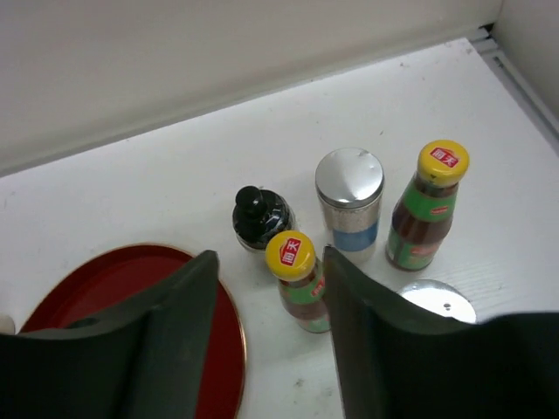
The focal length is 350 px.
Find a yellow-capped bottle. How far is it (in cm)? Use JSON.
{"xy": [422, 216], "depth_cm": 27.9}
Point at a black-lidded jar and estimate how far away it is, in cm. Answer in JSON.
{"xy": [263, 214], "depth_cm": 32.2}
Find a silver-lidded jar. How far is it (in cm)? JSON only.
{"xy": [350, 174], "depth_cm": 28.9}
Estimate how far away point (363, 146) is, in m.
0.482
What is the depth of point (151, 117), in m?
0.595
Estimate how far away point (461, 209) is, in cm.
41.3
